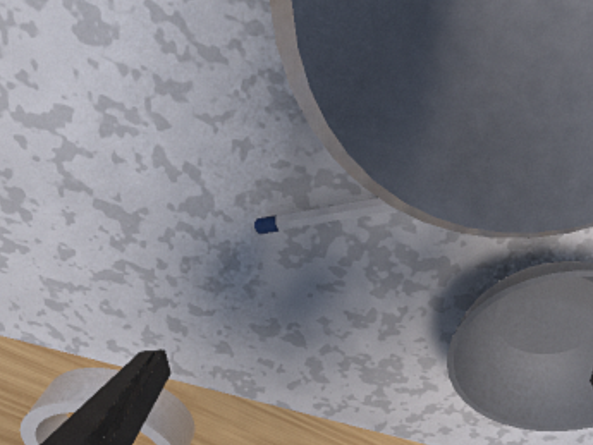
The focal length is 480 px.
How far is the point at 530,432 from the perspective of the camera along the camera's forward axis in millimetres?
267

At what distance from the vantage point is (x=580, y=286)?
7.80 inches

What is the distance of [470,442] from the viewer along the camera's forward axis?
0.283m

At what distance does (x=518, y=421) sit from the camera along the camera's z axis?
21.8 cm

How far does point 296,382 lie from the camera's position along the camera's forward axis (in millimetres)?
280

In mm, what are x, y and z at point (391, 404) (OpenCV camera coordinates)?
(58, 108, 276)

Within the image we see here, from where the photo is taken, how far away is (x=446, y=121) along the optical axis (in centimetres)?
6.6

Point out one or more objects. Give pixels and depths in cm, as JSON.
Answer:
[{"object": "pencil", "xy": [320, 215], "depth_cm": 20.4}, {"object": "bowl", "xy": [561, 342], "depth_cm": 21.9}]

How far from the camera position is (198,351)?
281 millimetres

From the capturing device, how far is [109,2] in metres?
0.182
